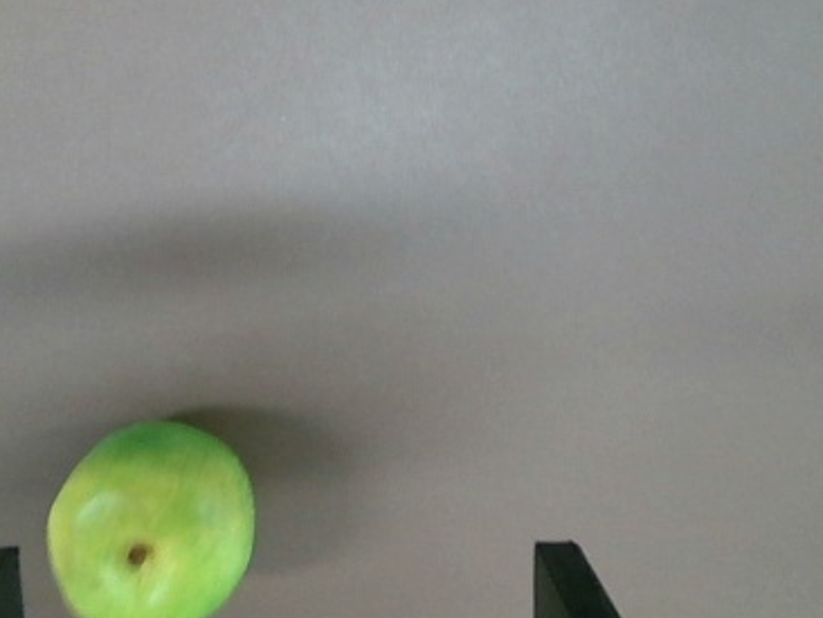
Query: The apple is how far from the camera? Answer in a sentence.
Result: Along the camera's viewing axis, the apple is 32.5 centimetres out.
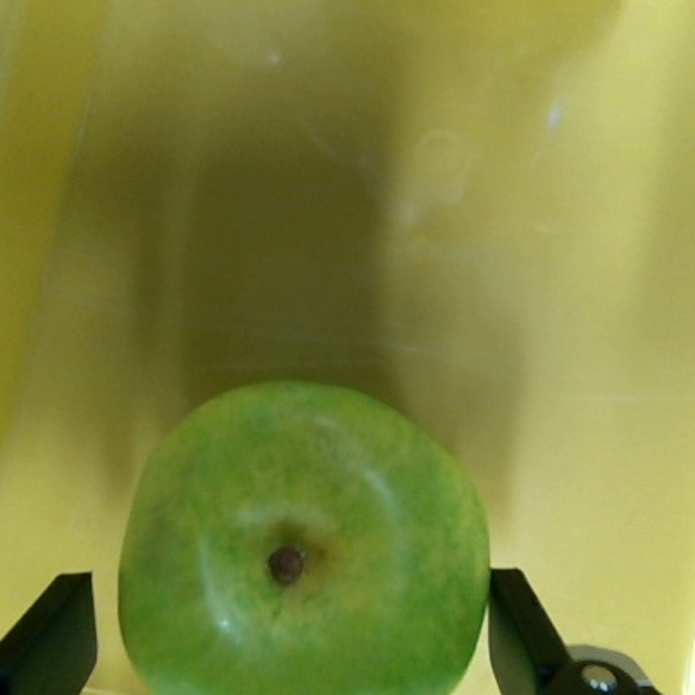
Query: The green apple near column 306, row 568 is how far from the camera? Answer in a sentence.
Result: Along the camera's viewing axis, the green apple near column 306, row 568 is 12.9 centimetres out.
